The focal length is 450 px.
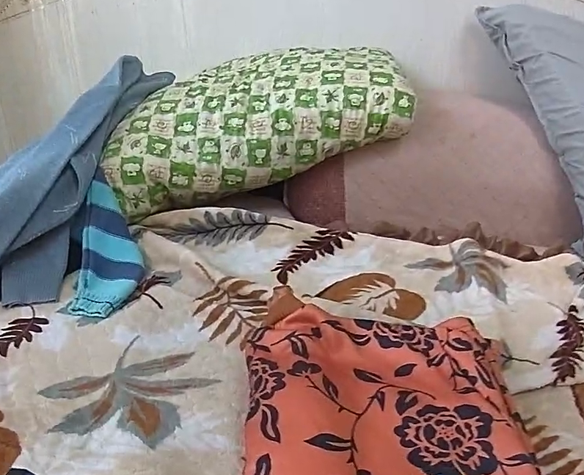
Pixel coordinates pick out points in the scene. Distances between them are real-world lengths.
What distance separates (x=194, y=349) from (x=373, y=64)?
21.71 inches

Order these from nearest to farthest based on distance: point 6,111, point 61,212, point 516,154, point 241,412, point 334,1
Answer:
point 241,412
point 61,212
point 516,154
point 334,1
point 6,111

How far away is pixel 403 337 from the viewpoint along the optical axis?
39.2cm

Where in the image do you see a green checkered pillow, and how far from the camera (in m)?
(254, 125), 0.661 m

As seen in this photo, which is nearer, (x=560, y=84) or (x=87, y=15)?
(x=560, y=84)

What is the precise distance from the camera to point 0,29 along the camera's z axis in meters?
0.93

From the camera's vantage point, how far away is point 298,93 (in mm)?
677

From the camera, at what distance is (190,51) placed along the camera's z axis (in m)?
0.96

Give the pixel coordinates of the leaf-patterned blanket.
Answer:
(85, 412)

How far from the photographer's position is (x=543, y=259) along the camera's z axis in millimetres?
615

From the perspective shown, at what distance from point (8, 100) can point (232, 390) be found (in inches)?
42.27

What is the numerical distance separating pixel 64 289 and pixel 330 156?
0.44 m

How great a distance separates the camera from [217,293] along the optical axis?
0.54m

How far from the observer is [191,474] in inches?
11.87

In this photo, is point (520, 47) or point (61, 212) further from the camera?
point (520, 47)

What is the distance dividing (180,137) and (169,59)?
16.71 inches

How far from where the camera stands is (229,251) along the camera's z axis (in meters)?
0.63

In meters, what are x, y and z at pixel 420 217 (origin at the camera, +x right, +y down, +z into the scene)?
(0.220, -0.040, 0.750)

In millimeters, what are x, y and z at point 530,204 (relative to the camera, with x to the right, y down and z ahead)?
(426, -79, 726)
